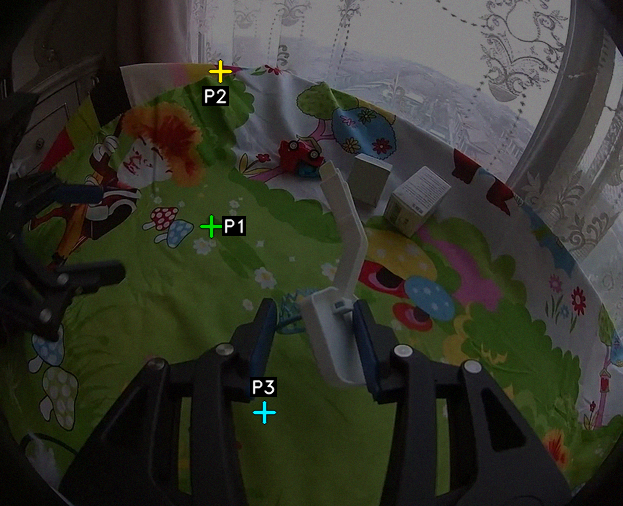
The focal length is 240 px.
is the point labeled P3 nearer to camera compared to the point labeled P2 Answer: yep
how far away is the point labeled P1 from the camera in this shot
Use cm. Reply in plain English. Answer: 21 centimeters from the camera.
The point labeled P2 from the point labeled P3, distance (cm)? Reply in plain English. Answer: Straight line: 37 centimeters.
